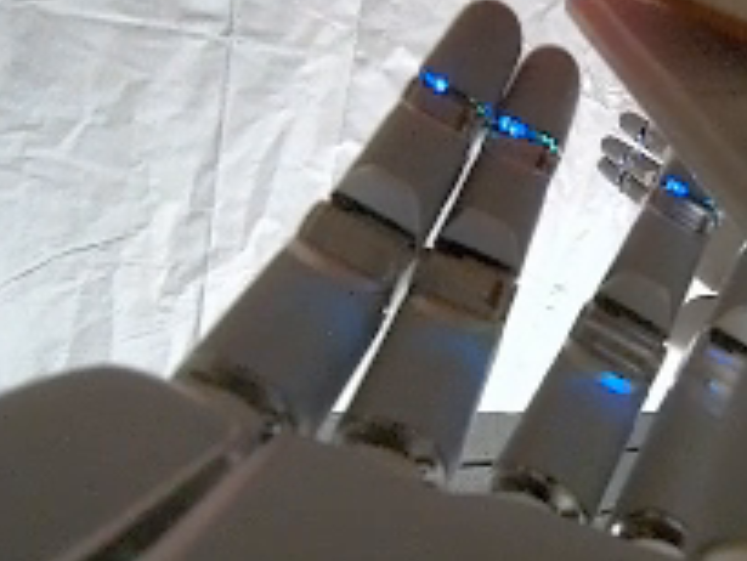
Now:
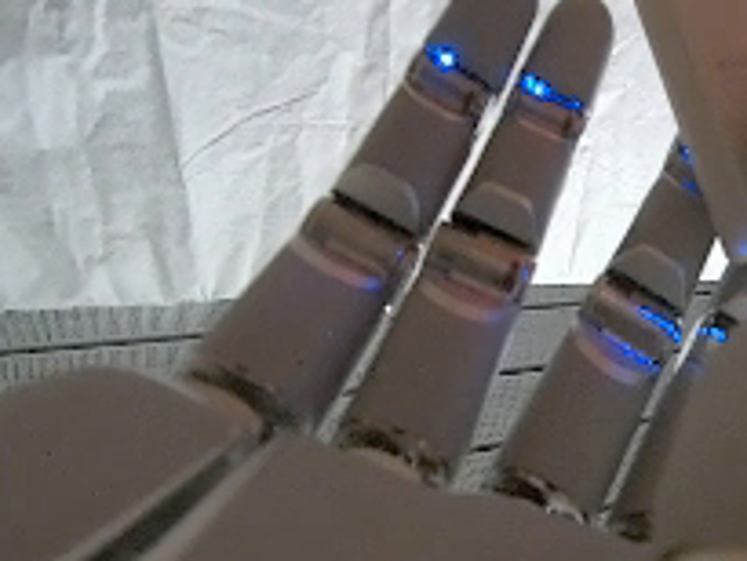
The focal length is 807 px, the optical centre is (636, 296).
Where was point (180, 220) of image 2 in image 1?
out of view
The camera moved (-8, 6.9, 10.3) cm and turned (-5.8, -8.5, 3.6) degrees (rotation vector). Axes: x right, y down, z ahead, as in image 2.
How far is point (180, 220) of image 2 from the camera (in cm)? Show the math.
Same point in image 1: out of view, so can't triangulate
Depth ≈ 83.4 cm
